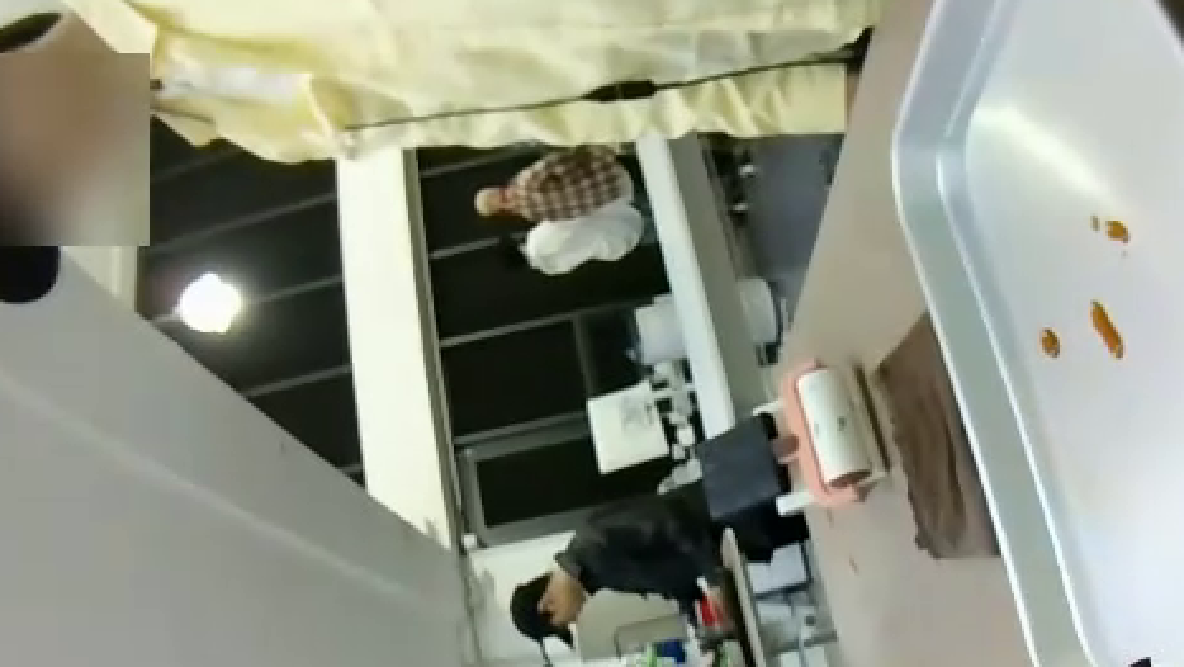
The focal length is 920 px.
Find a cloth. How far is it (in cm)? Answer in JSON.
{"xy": [931, 440], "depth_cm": 65.2}
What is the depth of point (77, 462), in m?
2.173
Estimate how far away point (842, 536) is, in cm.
104.9
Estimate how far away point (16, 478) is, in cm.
186.6
